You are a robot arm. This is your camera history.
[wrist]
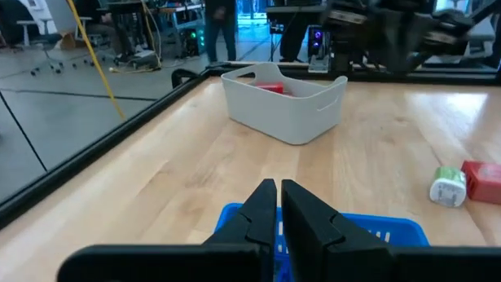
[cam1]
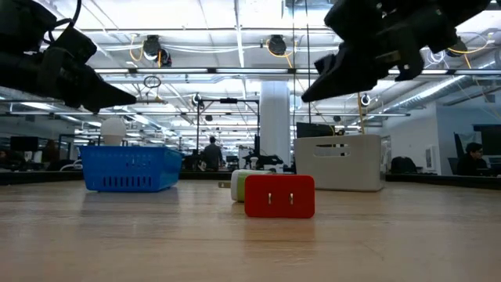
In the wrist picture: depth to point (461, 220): 0.27 m
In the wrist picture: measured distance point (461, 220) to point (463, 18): 0.26 m
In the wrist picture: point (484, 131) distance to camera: 0.43 m
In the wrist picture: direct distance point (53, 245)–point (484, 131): 0.62 m
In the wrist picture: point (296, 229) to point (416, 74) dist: 0.72 m
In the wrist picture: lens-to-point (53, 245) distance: 0.27 m
